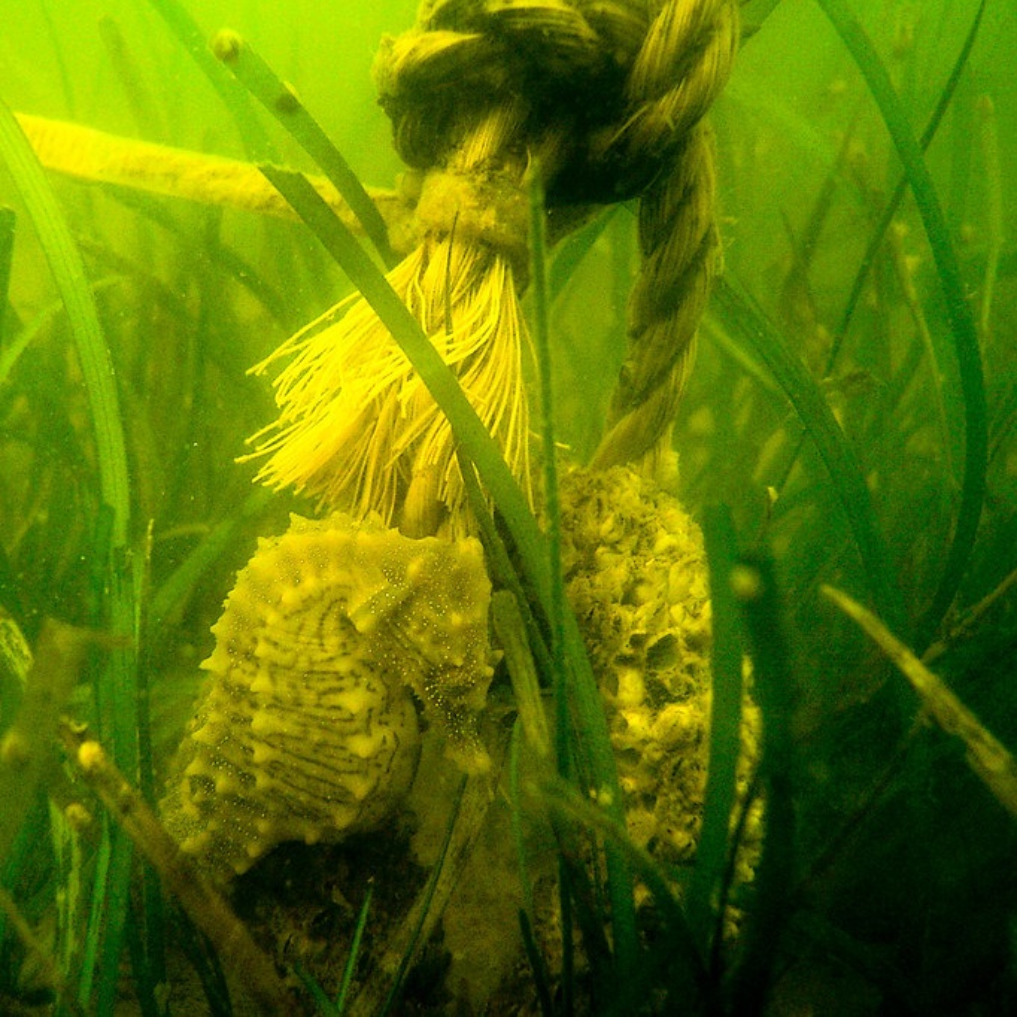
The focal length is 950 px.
lens-to-yellow rope fiber tassel seen at 378,388 distance ... 0.192 meters
the yellow rope fiber tassel seen at 378,388 overall length ... 0.089 meters
